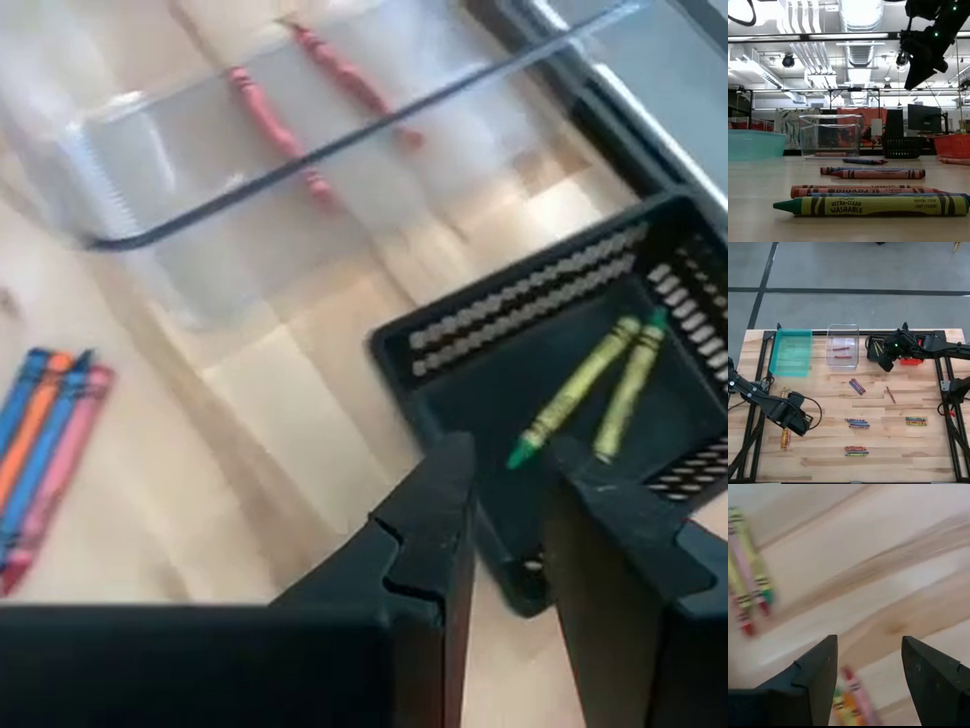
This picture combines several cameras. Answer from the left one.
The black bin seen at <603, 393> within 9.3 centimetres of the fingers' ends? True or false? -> false
